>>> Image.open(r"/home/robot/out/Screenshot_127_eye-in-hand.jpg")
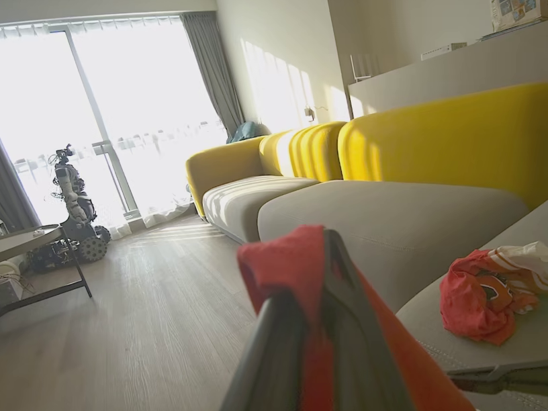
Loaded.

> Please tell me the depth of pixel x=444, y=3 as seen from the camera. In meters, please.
1.74
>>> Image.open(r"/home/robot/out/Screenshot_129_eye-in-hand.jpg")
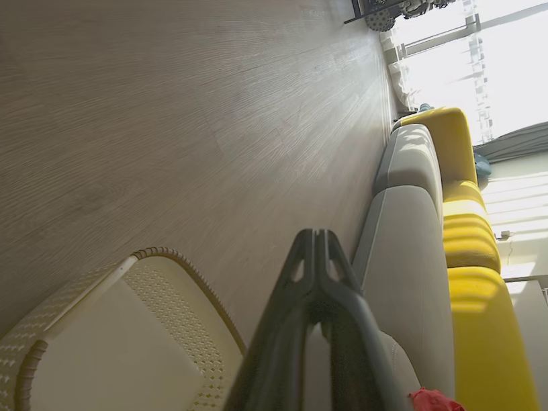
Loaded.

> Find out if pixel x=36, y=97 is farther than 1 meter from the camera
no
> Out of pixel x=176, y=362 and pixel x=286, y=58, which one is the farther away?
pixel x=286, y=58
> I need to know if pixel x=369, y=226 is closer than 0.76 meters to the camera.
no
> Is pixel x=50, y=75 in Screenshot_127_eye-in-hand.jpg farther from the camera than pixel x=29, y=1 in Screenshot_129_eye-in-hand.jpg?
yes
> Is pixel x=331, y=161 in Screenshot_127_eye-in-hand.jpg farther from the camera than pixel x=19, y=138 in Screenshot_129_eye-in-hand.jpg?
yes
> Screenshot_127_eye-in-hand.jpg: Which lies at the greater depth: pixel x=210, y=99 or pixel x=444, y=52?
pixel x=210, y=99
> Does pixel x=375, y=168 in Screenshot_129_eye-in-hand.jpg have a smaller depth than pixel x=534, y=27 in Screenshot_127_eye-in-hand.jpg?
no
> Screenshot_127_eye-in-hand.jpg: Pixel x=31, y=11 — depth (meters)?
3.27
